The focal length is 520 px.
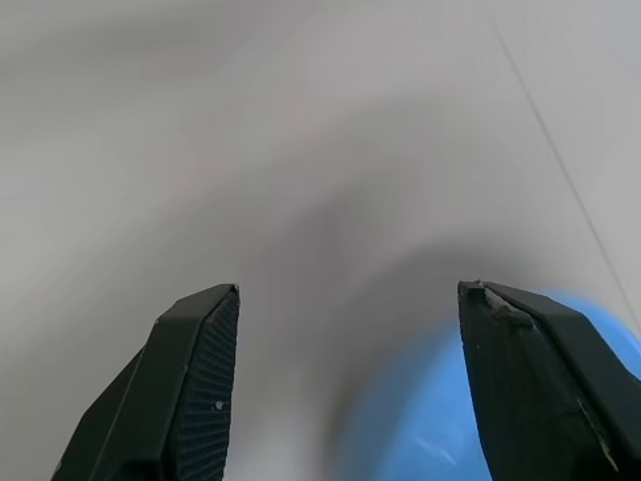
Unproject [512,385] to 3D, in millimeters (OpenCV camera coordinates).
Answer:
(27, 21, 75)

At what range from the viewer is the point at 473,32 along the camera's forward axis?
0.864 feet

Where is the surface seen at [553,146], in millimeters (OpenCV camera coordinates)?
(126, -51, 285)

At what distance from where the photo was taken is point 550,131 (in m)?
0.28

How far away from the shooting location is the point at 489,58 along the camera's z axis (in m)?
0.27

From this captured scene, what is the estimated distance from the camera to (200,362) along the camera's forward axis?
0.07m

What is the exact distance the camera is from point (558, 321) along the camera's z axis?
7.4 centimetres

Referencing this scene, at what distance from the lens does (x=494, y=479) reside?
8.4 cm

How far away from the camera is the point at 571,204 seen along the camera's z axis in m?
0.29

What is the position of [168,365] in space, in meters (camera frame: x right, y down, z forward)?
(-0.020, 0.017, 0.068)

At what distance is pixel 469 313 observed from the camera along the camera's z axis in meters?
0.10

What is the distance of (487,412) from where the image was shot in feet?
0.28
